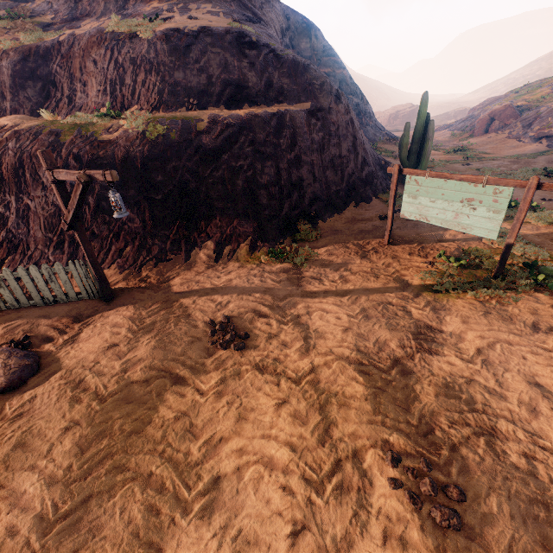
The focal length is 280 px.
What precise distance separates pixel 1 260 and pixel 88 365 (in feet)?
17.5

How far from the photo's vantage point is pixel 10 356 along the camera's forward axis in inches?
180

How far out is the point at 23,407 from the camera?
4.04 m

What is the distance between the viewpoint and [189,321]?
530cm

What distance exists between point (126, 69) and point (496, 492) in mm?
15040

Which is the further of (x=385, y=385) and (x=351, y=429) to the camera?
(x=385, y=385)

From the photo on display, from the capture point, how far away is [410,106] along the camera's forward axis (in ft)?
240

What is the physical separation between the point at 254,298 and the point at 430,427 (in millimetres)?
3724

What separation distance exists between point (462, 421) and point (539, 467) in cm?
76

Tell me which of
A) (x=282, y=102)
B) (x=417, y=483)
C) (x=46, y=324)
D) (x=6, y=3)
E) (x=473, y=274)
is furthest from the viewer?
(x=6, y=3)

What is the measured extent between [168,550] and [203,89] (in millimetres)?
12871

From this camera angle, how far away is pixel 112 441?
3.53 m

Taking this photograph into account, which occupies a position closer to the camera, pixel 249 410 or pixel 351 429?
pixel 351 429

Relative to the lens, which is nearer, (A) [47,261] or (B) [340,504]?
(B) [340,504]

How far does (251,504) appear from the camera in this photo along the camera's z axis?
9.48 feet

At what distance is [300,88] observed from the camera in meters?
12.1

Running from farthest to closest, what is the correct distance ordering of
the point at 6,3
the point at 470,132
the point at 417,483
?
1. the point at 470,132
2. the point at 6,3
3. the point at 417,483

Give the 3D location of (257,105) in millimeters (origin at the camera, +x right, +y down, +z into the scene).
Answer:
(-771, -6770, 10969)

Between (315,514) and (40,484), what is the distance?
310 centimetres

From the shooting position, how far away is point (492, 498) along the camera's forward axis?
2830mm

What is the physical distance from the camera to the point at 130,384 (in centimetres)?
417

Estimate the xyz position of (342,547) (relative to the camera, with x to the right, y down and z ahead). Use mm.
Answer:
(614, 2518, 2570)

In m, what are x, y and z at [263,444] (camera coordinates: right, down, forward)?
(-0.17, 2.07, 3.41)
